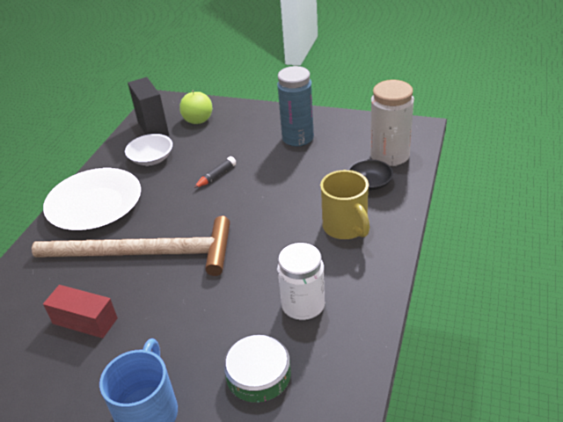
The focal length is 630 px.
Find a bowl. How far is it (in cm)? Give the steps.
Location: (373, 172)
Edge pixels: (361, 160), (386, 184)
Size in pixels = sqrt((386 - 361)^2 + (184 - 160)^2) = 35 px
Real size: about 6.5 cm
Distance from the camera = focal length * real size / size in pixels = 630 * 6.5 / 35 = 117.0 cm
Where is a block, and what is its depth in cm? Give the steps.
Location: (81, 311)
Edge pixels: (46, 301), (114, 320)
Size in pixels = sqrt((114 - 46)^2 + (320 - 301)^2) = 71 px
Real size: about 10.0 cm
Distance from the camera = focal length * real size / size in pixels = 630 * 10.0 / 71 = 88.7 cm
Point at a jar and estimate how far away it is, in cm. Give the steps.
Location: (391, 122)
Edge pixels: (390, 165), (392, 80)
Size in pixels = sqrt((392 - 390)^2 + (165 - 80)^2) = 85 px
Real size: about 15.2 cm
Distance from the camera = focal length * real size / size in pixels = 630 * 15.2 / 85 = 112.7 cm
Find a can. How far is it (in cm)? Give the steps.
Location: (257, 368)
Edge pixels: (251, 336), (264, 401)
Size in pixels = sqrt((264 - 251)^2 + (401 - 336)^2) = 66 px
Real size: about 8.7 cm
Distance from the camera = focal length * real size / size in pixels = 630 * 8.7 / 66 = 83.0 cm
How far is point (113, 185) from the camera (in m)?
1.151
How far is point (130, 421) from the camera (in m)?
0.734
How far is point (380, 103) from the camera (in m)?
1.068
